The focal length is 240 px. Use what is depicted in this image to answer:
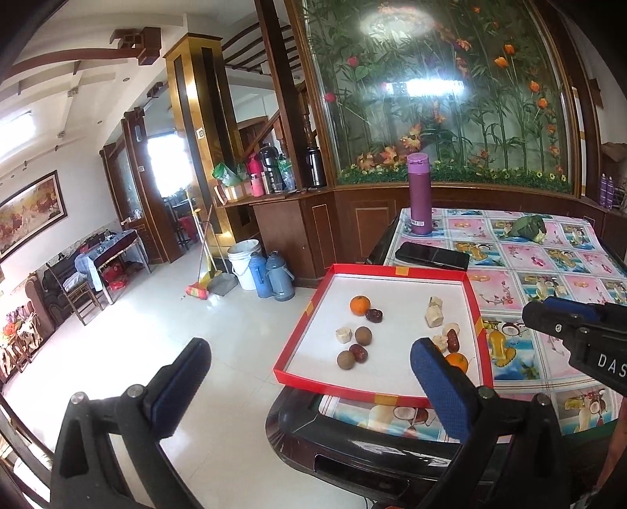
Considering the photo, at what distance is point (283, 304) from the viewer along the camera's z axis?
177.3 centimetres

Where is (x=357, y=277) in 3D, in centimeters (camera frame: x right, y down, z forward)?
(9.1, 1.5, 45.4)

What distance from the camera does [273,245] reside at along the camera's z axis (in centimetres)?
183.8

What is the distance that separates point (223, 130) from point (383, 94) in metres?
1.43

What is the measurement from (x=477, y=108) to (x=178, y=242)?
13.385 feet

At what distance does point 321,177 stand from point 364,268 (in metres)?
1.35

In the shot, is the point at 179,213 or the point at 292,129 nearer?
the point at 292,129

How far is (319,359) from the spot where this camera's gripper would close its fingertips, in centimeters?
19.1

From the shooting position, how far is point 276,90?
1.31 metres

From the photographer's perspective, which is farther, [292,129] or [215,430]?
[292,129]

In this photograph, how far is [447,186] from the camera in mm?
1175

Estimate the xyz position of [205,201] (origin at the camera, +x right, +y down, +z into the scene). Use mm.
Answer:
(-972, -636, 2023)

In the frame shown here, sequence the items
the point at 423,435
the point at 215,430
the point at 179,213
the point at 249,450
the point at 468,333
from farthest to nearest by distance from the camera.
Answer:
1. the point at 179,213
2. the point at 215,430
3. the point at 249,450
4. the point at 468,333
5. the point at 423,435

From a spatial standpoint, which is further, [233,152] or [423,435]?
[233,152]

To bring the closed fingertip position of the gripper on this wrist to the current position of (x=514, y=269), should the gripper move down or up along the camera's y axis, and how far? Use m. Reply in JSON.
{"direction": "up", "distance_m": 0.036}

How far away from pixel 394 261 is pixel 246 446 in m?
1.00

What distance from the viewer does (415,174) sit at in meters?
0.54

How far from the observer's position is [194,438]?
878 mm

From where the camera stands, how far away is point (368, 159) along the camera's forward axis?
55.25 inches

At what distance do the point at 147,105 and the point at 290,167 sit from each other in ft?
8.36

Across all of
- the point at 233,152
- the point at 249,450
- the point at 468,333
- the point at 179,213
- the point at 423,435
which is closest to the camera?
the point at 423,435

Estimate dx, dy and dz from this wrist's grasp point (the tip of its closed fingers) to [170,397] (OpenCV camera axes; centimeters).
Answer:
(-4.8, 0.9, -6.6)

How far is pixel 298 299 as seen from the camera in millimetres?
1792

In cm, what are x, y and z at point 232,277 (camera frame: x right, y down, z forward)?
(-71.2, 6.5, 215.3)

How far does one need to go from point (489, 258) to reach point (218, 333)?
65.23 inches

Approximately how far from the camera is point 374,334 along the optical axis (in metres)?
0.32

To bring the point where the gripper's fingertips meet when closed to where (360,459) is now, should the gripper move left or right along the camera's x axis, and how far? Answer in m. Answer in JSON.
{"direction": "right", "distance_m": 0.051}
